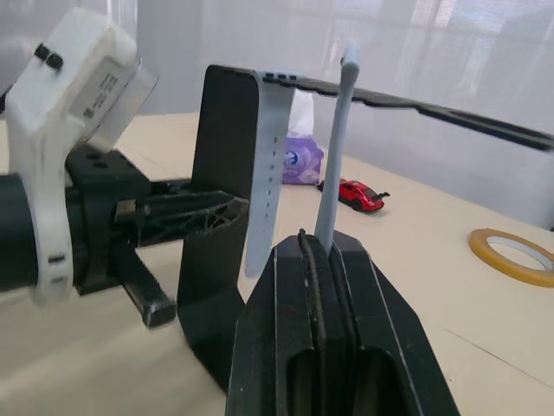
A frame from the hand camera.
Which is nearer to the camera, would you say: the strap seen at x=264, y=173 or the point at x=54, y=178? Going with the point at x=54, y=178.
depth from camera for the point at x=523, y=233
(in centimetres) It's roughly 52.4 centimetres from the lens.
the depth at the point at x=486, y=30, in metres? Roughly 0.676 metres from the viewpoint.
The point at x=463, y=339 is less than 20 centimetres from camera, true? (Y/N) N
